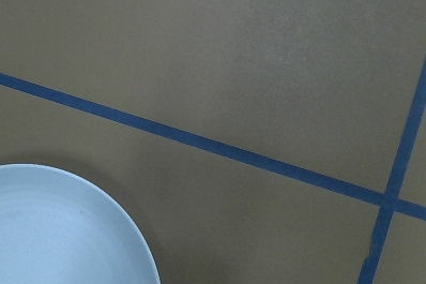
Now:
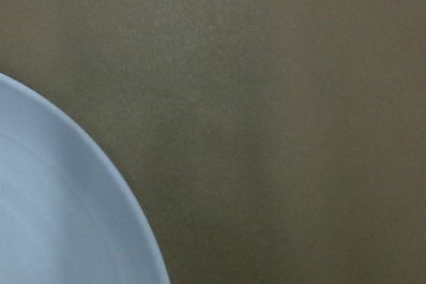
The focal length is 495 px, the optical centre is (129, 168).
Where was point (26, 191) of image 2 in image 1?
[118, 258]
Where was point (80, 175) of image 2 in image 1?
[146, 263]
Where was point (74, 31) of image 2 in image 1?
[166, 179]
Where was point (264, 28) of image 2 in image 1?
[265, 212]
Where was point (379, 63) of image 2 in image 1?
[316, 253]
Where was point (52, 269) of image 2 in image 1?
out of view
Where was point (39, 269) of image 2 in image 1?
out of view
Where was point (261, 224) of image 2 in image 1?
out of view
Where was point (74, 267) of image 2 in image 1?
out of view
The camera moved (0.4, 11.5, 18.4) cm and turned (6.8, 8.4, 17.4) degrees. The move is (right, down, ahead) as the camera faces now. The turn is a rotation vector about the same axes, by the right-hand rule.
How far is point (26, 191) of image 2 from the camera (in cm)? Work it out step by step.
In image 1: (118, 258)
Lens distortion: small
With the camera's turn undone = (118, 258) rotated by (-6.8, -8.4, -17.4) degrees = (82, 331)
Parallax in y = 331 - 191 = 140 px
Pixels from centre = 331 - 168 = 163 px
Depth = (focal length * move down - pixels from centre * move ahead) / parallax = (495 * 11.5 - 163 * 18.4) / 140 = (5692.5 - 2999.2) / 140 = 2693.3 / 140 = 19.2 cm
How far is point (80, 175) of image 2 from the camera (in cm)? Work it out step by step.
In image 1: (146, 263)
Lens distortion: small
With the camera's turn undone = (146, 263) rotated by (-6.8, -8.4, -17.4) degrees = (111, 326)
Parallax in y = 326 - 175 = 151 px
Pixels from centre = 326 - 168 = 158 px
Depth = (focal length * move down - pixels from centre * move ahead) / parallax = (495 * 11.5 - 158 * 18.4) / 151 = (5692.5 - 2907.2) / 151 = 2785.3 / 151 = 18.4 cm
